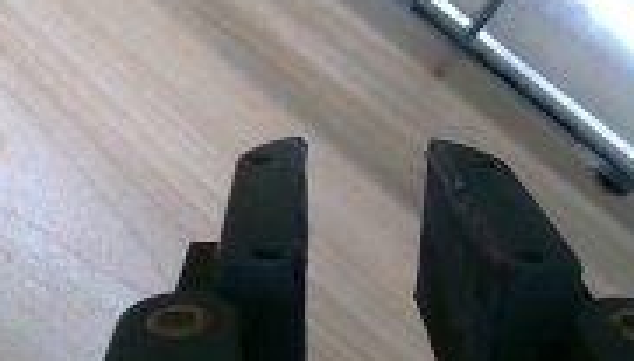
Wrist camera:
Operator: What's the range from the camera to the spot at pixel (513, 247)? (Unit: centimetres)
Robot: Its depth is about 7.7 cm.
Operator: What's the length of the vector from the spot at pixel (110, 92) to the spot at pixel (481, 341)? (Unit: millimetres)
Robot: Around 103 mm.
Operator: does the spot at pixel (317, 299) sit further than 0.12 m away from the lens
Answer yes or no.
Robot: yes
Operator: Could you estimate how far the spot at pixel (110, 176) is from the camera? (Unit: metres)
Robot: Depth: 0.155 m.
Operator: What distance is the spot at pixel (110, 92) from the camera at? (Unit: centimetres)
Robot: It's 15.5 cm away.
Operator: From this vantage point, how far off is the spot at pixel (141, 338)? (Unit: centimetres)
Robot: I'd say 7.0 cm.
